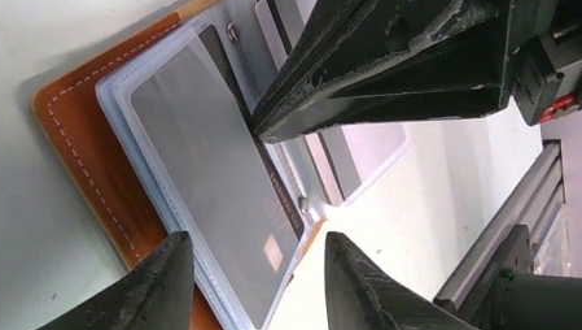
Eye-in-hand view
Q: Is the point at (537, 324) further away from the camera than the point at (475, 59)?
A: Yes.
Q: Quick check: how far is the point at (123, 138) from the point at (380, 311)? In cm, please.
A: 8.1cm.
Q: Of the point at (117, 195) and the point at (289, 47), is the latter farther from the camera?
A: Yes.
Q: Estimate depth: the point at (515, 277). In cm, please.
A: 40.9cm.
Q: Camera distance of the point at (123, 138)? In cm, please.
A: 14.0cm.
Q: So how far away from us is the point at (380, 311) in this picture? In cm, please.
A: 9.1cm.
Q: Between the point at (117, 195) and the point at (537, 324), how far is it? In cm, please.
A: 32.7cm.
